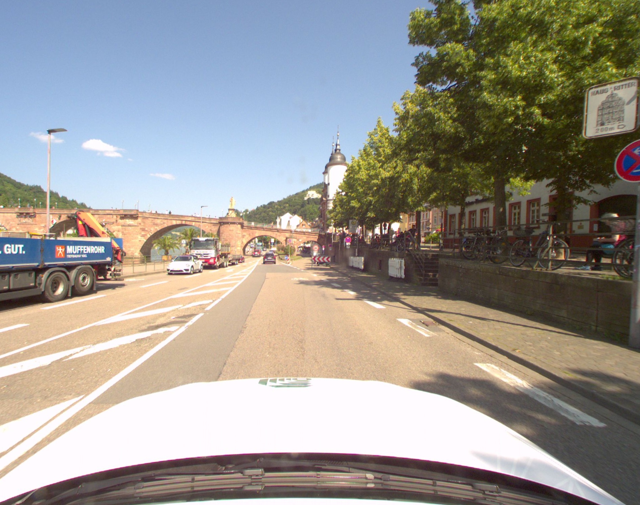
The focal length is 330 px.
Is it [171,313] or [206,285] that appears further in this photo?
[206,285]

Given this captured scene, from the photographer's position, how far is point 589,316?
20.7 ft

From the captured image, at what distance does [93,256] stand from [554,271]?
1419 centimetres

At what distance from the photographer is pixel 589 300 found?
631cm

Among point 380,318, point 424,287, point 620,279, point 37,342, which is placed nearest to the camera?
point 37,342

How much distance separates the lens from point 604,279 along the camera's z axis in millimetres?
6025

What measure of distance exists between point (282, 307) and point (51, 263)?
7906mm

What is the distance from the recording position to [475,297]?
10029 mm

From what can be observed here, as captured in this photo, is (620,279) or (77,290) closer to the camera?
(620,279)

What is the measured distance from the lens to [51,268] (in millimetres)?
9625

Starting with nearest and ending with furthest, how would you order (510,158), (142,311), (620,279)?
(620,279) < (142,311) < (510,158)

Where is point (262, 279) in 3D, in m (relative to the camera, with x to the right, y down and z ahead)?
(-3.26, 1.48, 17.68)

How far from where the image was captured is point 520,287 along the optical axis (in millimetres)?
8112

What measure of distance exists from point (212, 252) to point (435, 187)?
20579 mm

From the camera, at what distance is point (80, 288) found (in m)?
11.0

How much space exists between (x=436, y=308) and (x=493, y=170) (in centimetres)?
509

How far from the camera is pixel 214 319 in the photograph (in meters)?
7.14

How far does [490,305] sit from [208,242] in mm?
27892

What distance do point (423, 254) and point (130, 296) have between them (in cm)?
1293

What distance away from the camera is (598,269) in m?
7.49

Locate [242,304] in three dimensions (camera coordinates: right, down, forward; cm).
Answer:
(-229, 148, 916)

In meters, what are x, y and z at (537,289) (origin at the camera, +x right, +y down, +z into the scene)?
(4.55, 0.77, 7.57)
